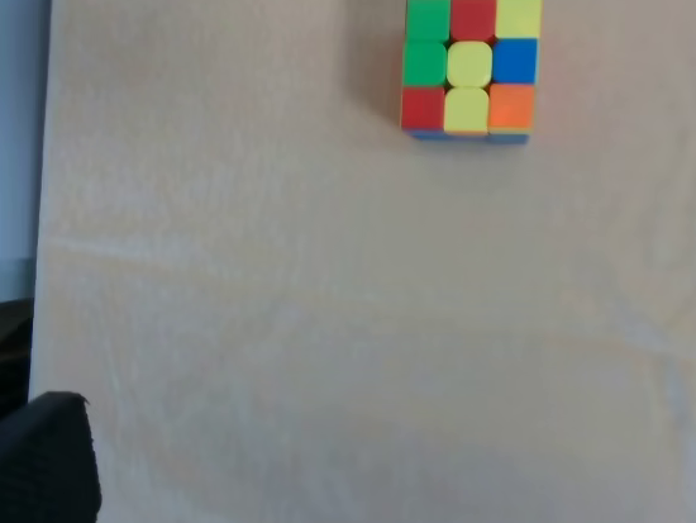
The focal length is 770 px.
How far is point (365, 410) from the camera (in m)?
0.399
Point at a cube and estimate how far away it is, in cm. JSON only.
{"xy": [471, 53], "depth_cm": 32.0}
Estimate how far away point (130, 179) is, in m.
0.405
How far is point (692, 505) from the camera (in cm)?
37.9
